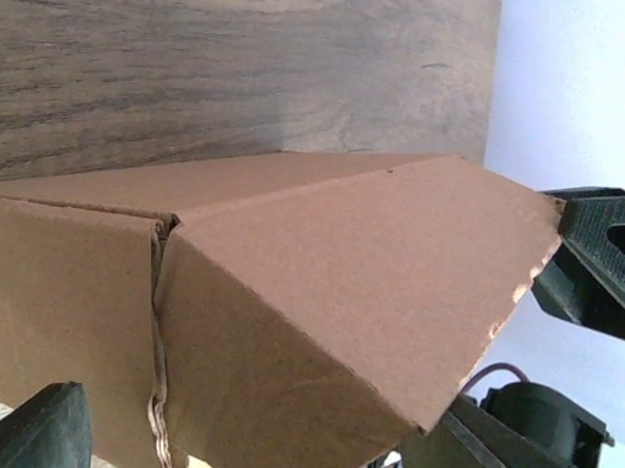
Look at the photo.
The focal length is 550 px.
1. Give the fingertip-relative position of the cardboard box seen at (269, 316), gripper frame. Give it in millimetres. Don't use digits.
right by three millimetres, up by twenty-three millimetres, back by three millimetres
